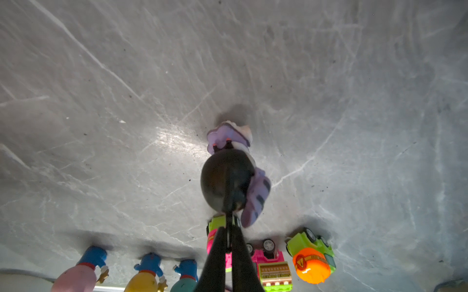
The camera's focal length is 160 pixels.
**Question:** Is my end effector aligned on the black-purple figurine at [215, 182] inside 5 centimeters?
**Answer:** yes

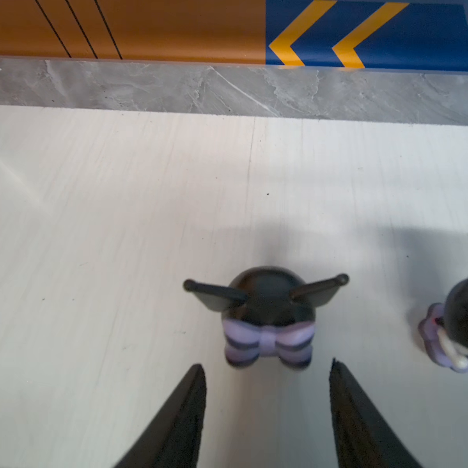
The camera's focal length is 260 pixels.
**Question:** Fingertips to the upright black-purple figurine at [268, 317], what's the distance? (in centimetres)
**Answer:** approx. 2.5 centimeters

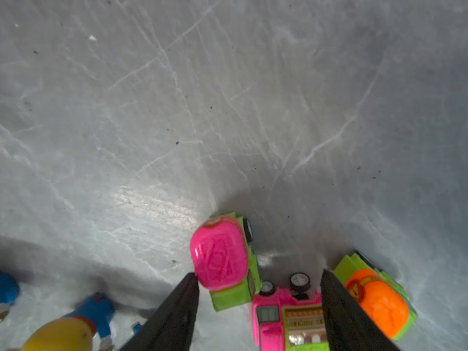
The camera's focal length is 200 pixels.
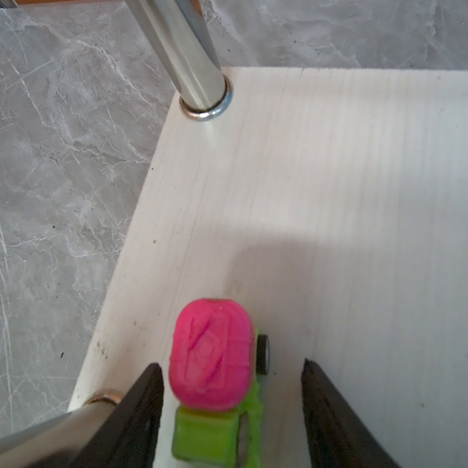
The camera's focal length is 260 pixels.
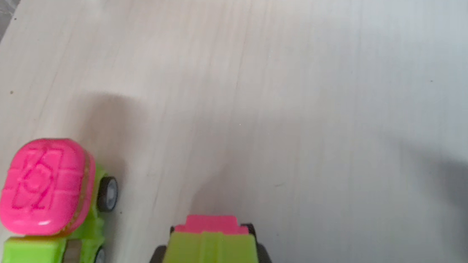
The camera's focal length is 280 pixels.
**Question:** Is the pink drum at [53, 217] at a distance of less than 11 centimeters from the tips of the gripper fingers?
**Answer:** yes

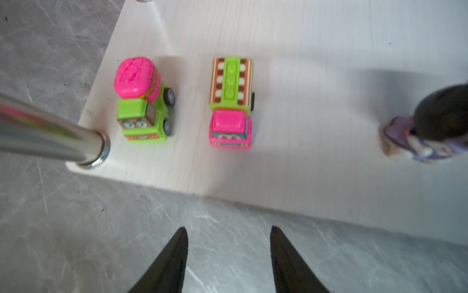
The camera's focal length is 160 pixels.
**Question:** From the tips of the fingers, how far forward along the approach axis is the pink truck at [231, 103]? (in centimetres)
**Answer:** approx. 3.0 centimeters

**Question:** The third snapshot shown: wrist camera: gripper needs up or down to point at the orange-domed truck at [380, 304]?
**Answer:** down

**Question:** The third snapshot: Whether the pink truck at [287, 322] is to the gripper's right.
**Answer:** yes

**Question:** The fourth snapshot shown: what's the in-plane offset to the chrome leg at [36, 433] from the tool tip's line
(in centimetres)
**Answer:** 6.1 centimeters to the left; 0.1 centimeters down

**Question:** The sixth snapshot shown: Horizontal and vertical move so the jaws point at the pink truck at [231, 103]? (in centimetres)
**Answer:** 0.1 centimeters to the right; 6.5 centimeters up

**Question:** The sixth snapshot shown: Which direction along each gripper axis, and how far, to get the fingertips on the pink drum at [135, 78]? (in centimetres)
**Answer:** 5.9 centimeters to the left; 7.6 centimeters up; 4.5 centimeters forward

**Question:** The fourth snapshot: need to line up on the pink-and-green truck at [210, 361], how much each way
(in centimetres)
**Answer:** 0.7 centimeters to the left; 2.2 centimeters up

